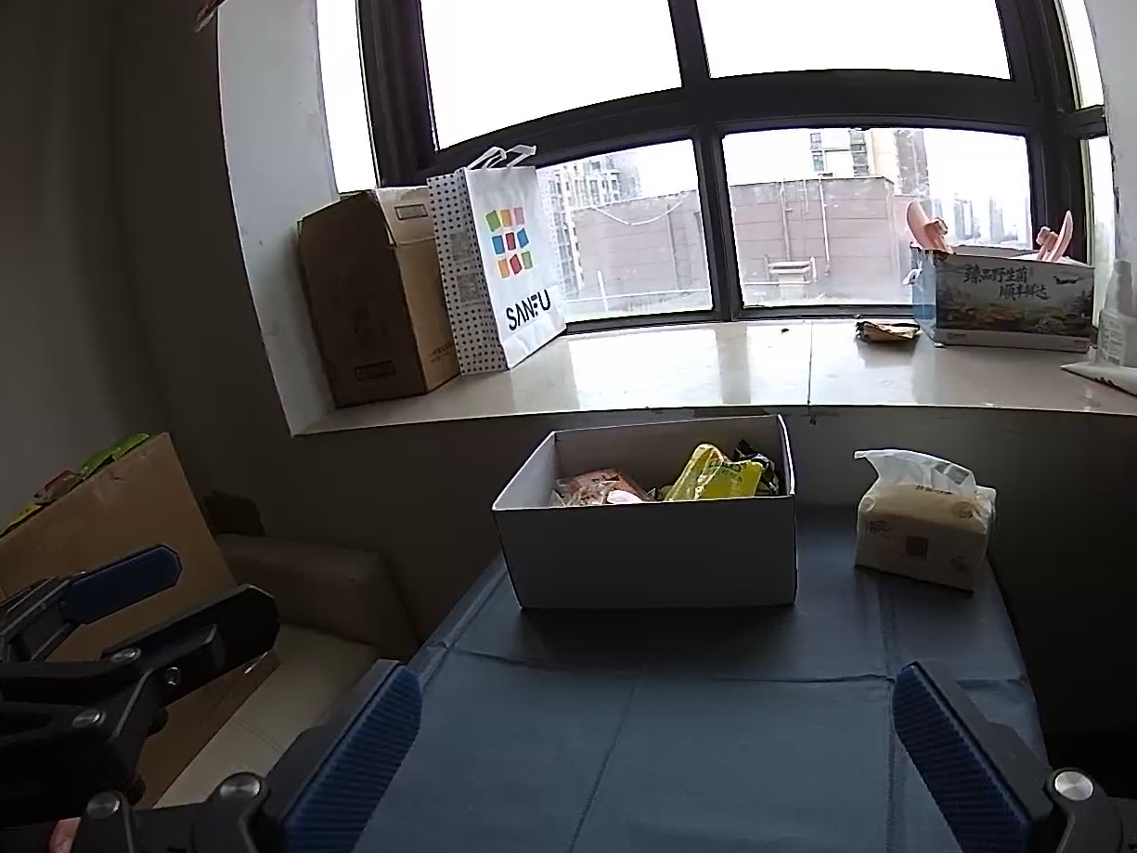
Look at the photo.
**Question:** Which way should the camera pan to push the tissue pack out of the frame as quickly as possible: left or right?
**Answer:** left

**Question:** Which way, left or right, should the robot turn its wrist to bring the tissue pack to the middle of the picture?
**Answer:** right

